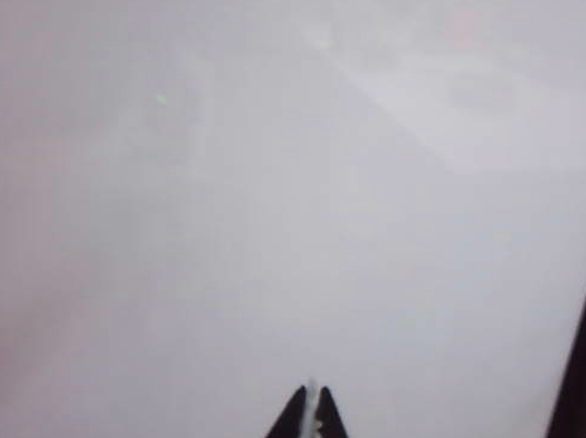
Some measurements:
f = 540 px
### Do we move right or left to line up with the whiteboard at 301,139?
Left

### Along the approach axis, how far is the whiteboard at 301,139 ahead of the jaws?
About 22.5 centimeters

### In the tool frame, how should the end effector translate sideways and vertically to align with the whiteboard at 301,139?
3.4 centimeters to the left; 6.5 centimeters down

